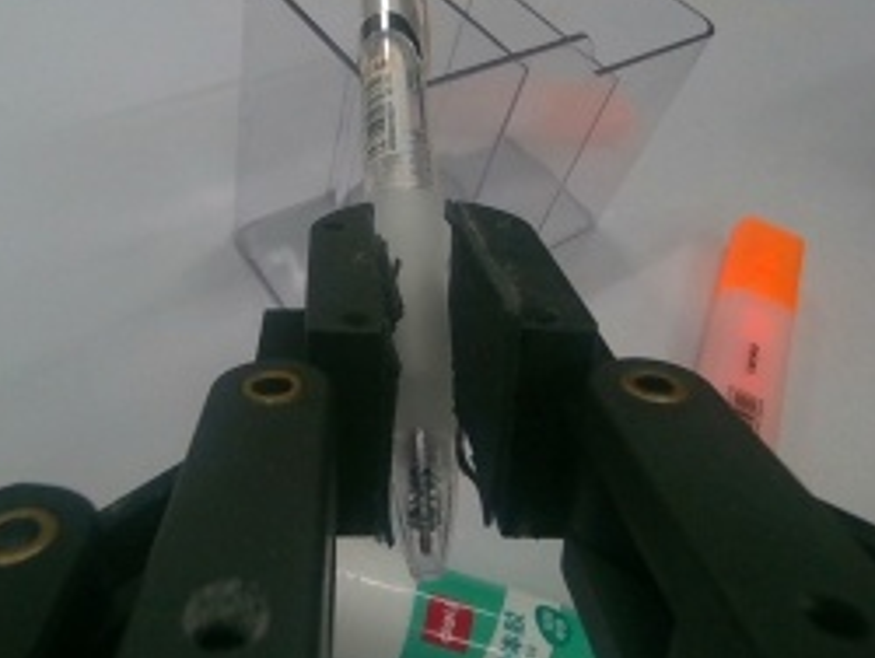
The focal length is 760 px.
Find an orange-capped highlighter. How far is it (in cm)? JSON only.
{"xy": [754, 299], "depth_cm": 25.1}
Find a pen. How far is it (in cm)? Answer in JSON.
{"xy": [400, 187], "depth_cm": 10.8}
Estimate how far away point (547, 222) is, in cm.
25.1
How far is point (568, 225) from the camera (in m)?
0.266
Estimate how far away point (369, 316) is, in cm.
7.9
